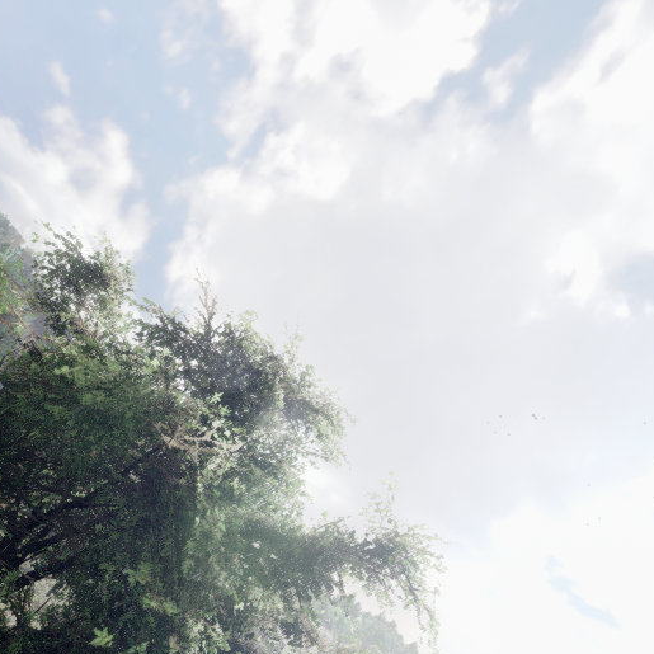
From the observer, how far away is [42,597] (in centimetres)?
2133

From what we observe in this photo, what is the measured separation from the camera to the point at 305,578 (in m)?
3.62

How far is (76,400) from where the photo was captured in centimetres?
292

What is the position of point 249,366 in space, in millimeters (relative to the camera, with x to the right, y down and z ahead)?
(-778, 397, 3933)

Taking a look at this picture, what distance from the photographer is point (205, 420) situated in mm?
4165

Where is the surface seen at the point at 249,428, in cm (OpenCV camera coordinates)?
(-86, 111, 430)

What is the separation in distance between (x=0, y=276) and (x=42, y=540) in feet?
9.80

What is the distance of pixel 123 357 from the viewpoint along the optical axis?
4268 millimetres

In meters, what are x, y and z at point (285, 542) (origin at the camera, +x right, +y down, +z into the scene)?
(-0.38, 1.91, 3.48)

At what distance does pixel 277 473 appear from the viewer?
468 cm

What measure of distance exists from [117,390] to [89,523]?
7.80 feet

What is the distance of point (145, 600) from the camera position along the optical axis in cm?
200

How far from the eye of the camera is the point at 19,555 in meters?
4.03

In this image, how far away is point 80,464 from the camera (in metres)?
2.94
